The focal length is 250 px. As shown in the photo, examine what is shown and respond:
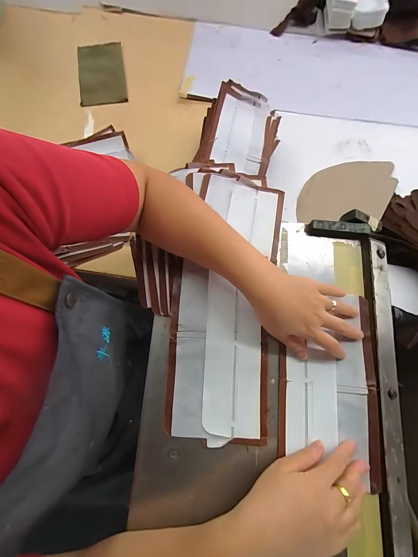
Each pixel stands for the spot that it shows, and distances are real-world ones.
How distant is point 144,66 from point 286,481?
85.8cm

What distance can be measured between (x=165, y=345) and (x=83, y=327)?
0.364 feet

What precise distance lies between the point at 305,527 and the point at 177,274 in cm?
28.8

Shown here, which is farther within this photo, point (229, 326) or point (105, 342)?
point (229, 326)

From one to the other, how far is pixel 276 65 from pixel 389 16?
0.940ft

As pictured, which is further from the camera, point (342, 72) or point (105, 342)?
point (342, 72)

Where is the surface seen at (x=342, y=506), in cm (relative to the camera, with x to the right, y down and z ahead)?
(13.0, 22.2, 23.8)

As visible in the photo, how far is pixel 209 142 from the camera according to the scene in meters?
0.433

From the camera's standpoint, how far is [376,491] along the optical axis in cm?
27.7

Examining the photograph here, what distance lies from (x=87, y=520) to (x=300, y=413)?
40.8 centimetres

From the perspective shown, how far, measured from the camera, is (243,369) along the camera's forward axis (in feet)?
1.006

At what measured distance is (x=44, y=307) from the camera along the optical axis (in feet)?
0.674

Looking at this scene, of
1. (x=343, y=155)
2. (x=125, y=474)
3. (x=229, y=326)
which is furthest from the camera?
(x=343, y=155)

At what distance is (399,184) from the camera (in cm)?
51.7

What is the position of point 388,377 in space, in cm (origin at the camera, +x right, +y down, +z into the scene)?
(22.2, 12.3, 30.2)

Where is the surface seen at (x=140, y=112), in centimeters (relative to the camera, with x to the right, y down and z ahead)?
(-16.1, -39.4, 58.0)

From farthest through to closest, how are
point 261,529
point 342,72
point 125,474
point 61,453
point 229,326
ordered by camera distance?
point 342,72 > point 125,474 > point 229,326 > point 261,529 > point 61,453

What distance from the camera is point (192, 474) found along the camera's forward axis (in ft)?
0.936

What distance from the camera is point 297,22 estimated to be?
2.160ft

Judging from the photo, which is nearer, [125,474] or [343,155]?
[125,474]

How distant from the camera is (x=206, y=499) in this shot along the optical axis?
0.910 feet

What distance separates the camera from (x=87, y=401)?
0.232 m

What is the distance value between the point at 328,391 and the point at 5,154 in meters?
0.391
